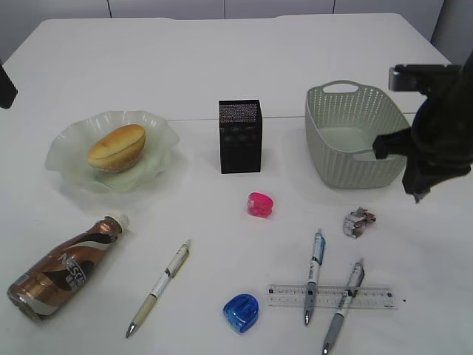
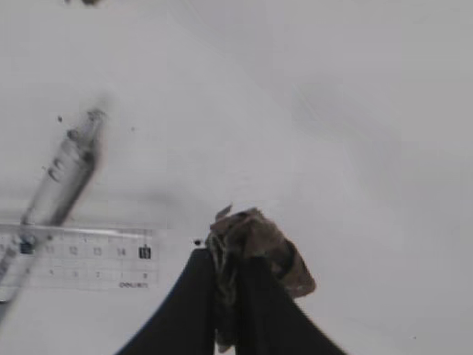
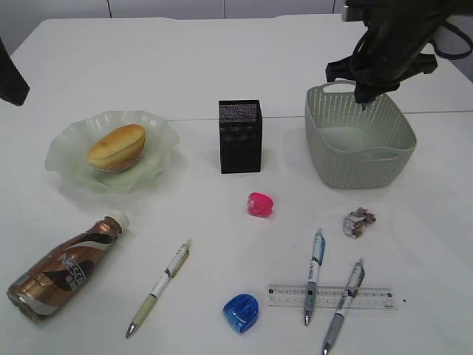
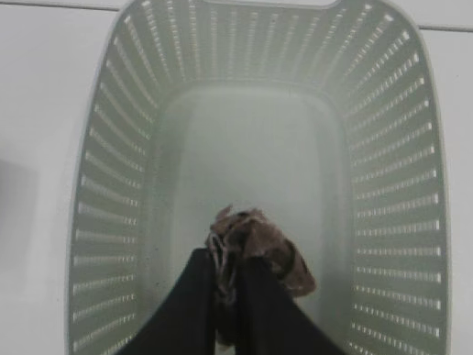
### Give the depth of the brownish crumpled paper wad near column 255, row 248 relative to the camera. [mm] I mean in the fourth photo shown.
Somewhere near 111 millimetres.

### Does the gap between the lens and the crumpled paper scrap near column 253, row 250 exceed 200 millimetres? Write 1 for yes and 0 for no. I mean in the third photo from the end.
0

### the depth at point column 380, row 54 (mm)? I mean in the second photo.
Depth: 177 millimetres.

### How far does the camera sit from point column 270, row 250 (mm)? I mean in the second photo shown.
It's about 113 millimetres away.

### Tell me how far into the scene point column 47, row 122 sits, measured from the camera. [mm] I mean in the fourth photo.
I'd say 282 millimetres.

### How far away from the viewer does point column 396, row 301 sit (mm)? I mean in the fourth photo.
Approximately 222 millimetres.

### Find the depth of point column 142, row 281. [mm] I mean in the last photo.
Looks like 263 millimetres.

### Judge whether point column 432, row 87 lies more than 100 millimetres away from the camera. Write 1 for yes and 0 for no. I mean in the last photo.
1

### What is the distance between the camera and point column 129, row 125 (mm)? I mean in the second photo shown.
185 millimetres, roughly.

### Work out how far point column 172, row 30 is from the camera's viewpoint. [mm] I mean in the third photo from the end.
172 millimetres, roughly.

